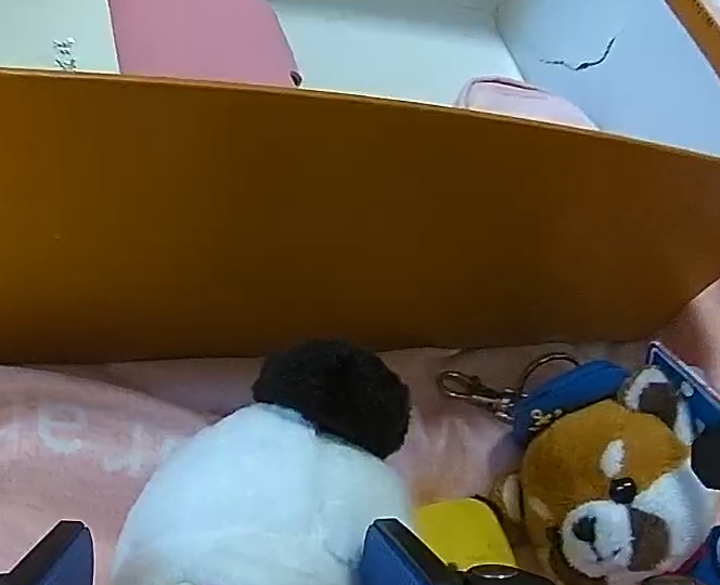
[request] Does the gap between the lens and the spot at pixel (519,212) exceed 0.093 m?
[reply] Yep.
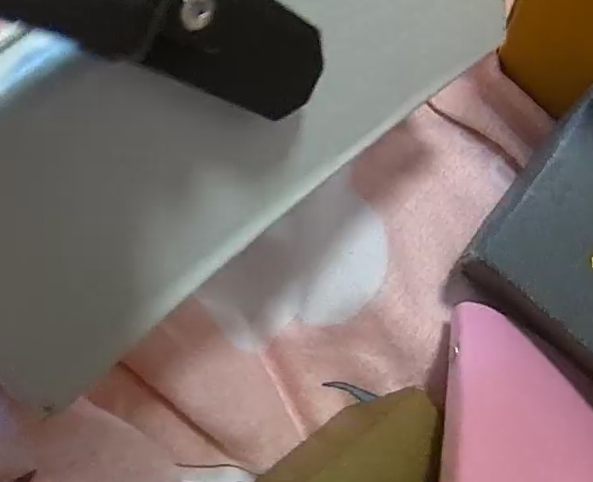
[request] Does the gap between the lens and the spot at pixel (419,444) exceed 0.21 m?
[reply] Nope.
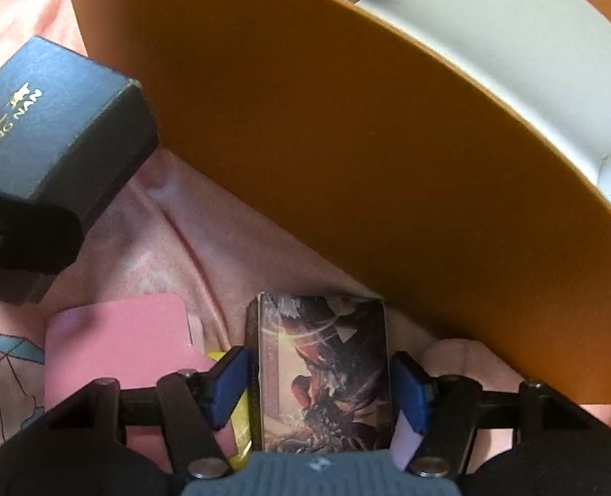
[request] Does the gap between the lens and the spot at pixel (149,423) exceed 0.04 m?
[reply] Yep.
